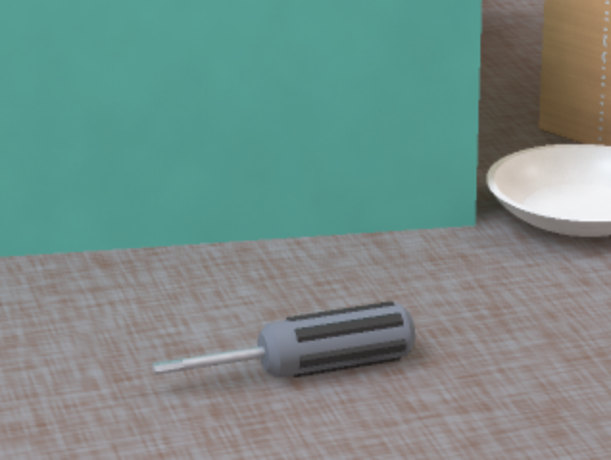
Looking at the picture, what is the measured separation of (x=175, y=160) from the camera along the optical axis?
817 millimetres

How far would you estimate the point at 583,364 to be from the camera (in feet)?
2.430

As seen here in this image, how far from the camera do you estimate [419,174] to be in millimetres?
834

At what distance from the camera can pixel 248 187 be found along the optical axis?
2.709ft

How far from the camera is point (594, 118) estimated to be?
0.914 meters

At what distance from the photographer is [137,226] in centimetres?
82.6

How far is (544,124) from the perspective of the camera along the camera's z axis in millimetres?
936

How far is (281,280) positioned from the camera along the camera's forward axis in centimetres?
80.3

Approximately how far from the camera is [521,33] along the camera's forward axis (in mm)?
1057
